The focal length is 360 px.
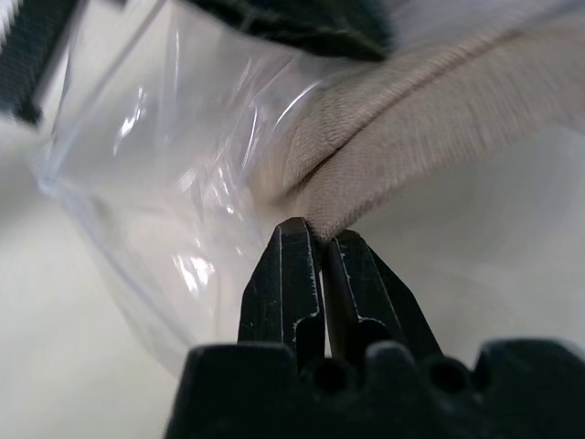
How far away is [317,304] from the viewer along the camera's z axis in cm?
6.5

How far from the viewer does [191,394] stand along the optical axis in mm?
52

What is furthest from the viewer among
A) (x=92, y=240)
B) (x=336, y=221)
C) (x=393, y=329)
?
(x=92, y=240)

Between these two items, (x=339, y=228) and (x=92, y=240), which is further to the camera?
(x=92, y=240)

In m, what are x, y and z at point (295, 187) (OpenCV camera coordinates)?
(0.002, -0.010, 0.110)

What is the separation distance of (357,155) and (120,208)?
15.6 cm

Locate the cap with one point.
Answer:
(430, 120)

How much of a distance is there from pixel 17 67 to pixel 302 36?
0.066 m

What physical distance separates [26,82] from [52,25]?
14 mm

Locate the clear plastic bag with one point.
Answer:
(173, 165)

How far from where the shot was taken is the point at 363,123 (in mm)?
88

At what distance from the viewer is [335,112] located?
94 mm

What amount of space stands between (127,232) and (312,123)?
0.136m

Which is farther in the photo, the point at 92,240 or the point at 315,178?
the point at 92,240

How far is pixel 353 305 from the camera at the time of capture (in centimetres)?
6.6

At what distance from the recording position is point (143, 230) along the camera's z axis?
195 mm

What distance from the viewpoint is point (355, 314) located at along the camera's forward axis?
64 millimetres

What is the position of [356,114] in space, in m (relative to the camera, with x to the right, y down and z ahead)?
(0.017, -0.026, 0.089)

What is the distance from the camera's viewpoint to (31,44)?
3.10 inches
